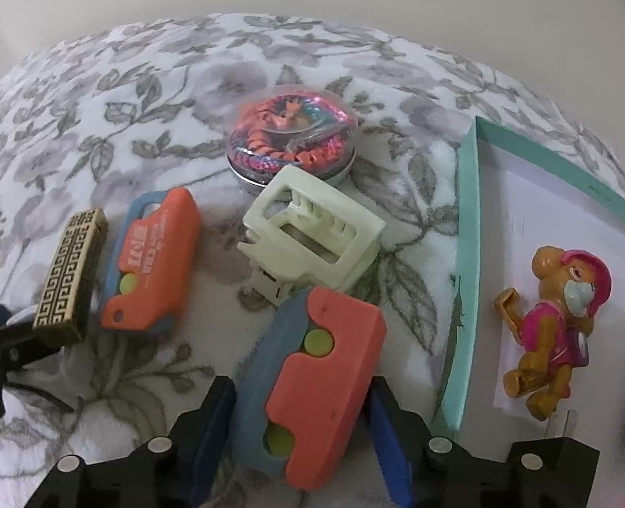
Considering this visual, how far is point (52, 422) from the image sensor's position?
102mm

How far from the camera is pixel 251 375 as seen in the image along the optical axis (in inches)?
4.17

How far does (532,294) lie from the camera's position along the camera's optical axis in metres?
0.14

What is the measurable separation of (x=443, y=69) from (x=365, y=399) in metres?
0.29

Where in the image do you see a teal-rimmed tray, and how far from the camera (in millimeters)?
[465, 271], 129 millimeters

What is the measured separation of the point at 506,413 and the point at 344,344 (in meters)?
0.09

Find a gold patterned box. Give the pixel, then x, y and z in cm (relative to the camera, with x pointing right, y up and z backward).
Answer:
(70, 275), at (-10.6, -0.6, -11.3)

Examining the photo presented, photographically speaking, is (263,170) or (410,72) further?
(410,72)

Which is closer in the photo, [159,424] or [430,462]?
[430,462]

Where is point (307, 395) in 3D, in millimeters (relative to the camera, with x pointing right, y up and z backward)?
(-1, -46, -98)

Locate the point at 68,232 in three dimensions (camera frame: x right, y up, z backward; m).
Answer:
(-0.125, 0.016, -0.132)

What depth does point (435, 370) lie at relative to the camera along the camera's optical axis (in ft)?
0.41

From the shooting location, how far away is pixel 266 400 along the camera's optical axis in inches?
3.88

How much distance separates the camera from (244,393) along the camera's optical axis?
10.3 cm

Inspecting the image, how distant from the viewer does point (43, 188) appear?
176mm

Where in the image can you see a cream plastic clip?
[314, 247]

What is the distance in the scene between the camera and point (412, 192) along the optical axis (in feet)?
0.56

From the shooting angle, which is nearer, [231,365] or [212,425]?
[212,425]

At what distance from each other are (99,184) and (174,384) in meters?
0.14
